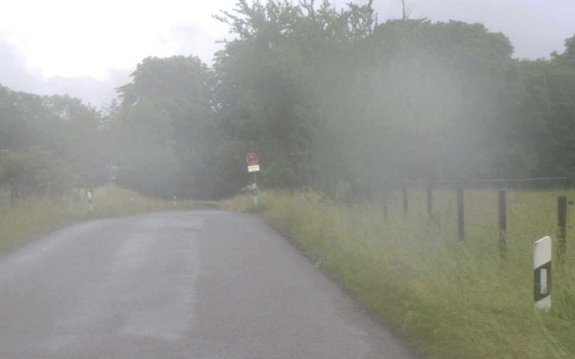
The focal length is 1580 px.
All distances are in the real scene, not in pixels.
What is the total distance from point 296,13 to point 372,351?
42.8m

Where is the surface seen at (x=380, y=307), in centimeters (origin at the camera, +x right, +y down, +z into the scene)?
(103, 140, 1749)

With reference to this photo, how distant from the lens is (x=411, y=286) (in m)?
15.1

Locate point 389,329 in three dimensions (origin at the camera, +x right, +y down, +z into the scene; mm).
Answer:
(961, 1410, 15004)

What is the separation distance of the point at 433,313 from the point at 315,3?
42940 mm

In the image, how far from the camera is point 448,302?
1291 centimetres

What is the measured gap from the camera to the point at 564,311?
1170 cm

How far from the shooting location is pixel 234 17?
58731 millimetres

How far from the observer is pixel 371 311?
1649cm

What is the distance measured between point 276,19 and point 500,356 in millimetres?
46741

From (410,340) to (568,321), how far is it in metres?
2.75

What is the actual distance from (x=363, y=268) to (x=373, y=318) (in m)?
5.34

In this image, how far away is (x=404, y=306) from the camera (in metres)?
16.9

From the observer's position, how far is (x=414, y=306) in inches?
660

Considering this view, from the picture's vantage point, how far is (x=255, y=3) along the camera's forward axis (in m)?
56.0

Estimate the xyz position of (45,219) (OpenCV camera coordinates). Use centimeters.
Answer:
(-549, 91, 3570)

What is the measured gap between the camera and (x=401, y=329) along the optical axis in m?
15.6
